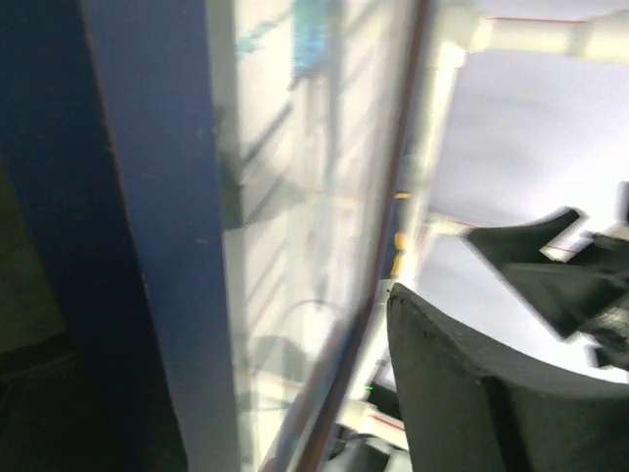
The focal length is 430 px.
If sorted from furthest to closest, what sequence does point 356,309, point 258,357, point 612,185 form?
point 612,185, point 356,309, point 258,357

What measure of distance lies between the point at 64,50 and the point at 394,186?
1.328 feet

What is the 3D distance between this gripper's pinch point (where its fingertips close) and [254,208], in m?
0.06

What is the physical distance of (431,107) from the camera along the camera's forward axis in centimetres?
43.3

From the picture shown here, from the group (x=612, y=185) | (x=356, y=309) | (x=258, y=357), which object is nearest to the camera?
(x=258, y=357)

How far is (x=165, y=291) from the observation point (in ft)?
0.22

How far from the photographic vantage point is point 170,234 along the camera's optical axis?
2.57 inches

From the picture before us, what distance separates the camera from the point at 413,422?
114 mm

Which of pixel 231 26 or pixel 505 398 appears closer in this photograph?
pixel 505 398

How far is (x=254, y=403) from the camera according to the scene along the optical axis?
24.9cm

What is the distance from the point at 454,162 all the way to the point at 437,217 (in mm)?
97

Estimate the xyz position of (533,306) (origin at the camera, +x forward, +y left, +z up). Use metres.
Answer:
(0.355, -0.182, -0.058)

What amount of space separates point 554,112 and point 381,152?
41.3 cm

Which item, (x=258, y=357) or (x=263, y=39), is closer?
(x=263, y=39)

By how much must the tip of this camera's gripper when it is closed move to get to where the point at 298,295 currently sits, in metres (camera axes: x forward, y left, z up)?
(0.129, 0.001, -0.021)

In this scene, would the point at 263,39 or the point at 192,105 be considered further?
the point at 263,39

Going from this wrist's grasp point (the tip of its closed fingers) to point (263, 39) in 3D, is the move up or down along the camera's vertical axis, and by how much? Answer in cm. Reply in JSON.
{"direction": "up", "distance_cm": 9.2}

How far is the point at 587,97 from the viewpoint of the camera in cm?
61.0

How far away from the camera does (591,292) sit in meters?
0.35

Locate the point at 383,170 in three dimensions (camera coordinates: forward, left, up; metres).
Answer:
(0.395, -0.064, 0.060)

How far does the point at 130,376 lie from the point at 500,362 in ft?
0.22

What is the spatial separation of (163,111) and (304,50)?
0.498ft

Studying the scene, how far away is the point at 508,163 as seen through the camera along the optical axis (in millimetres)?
688

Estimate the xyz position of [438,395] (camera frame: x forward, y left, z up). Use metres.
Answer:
(0.093, -0.027, -0.035)

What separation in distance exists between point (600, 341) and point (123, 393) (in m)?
0.47

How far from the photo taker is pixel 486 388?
7.0cm

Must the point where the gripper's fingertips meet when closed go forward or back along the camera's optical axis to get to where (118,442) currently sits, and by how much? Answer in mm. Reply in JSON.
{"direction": "back", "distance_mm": 63}
